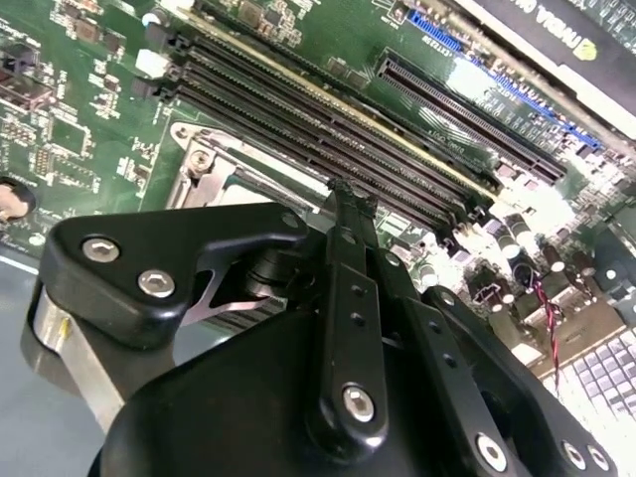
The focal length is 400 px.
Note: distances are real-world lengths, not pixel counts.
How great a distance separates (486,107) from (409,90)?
1.38 inches

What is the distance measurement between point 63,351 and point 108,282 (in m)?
0.021

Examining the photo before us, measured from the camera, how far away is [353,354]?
71mm

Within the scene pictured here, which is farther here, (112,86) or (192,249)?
(112,86)

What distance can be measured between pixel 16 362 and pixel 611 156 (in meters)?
0.293

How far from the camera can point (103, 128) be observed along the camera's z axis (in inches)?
6.79

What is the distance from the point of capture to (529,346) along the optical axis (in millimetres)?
199

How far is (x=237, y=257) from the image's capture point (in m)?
0.099

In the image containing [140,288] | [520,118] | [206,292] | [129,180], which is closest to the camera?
[140,288]

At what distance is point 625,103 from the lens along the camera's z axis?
0.084m

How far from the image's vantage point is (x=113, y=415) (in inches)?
2.52

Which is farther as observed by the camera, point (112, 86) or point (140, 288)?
point (112, 86)

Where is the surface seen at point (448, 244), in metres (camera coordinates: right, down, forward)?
(0.060, 0.004, 0.179)

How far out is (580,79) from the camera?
0.082 meters

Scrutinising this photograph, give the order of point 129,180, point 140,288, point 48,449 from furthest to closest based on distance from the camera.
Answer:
point 48,449
point 129,180
point 140,288

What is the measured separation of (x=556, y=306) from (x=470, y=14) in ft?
0.560

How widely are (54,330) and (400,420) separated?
0.222 ft

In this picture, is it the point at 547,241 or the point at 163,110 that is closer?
the point at 163,110

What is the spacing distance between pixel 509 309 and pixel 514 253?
0.043m

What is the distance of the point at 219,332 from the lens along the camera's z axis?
0.245 m

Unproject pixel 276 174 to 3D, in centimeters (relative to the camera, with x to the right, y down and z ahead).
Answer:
(-1.8, -2.8, 17.7)

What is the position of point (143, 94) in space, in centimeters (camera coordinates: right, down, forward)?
(-6.3, -5.2, 14.3)

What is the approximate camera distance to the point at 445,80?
0.150m
